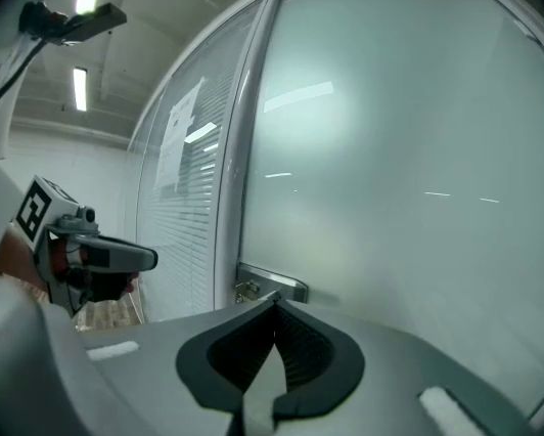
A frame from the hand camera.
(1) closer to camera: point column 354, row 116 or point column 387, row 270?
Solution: Point column 387, row 270
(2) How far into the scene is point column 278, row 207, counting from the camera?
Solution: 0.292 metres
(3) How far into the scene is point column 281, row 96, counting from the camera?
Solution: 0.296 metres
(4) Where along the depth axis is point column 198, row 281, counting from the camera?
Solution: 0.398 metres
